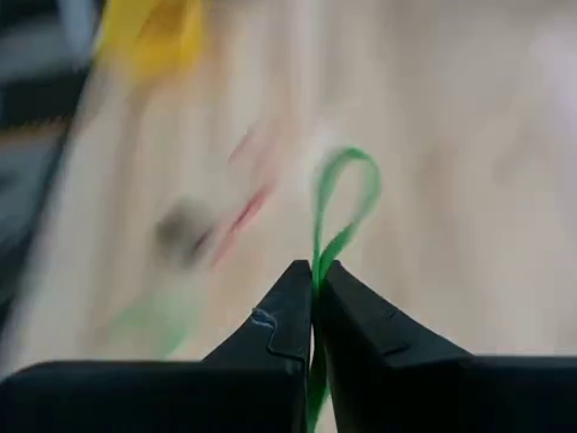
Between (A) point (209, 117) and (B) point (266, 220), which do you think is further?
(A) point (209, 117)

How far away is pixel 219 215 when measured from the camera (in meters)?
0.360

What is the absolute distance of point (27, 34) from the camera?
0.588 m

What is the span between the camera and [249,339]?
0.210 ft

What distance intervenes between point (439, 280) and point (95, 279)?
29.1 cm

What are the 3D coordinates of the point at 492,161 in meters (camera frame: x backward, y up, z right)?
(-0.340, 0.047, 0.176)

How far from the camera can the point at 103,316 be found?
328 millimetres

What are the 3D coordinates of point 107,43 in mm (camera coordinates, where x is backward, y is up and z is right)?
(-450, 202, -211)

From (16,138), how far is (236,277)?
349 millimetres

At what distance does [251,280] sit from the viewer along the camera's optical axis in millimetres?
322

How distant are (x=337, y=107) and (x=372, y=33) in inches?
4.76

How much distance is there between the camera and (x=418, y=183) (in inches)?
13.44

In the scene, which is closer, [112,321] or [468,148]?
[112,321]

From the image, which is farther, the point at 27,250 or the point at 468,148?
the point at 27,250

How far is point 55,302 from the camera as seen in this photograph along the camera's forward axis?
1.124ft

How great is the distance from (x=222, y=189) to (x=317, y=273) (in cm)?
28.9

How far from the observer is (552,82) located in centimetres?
37.0
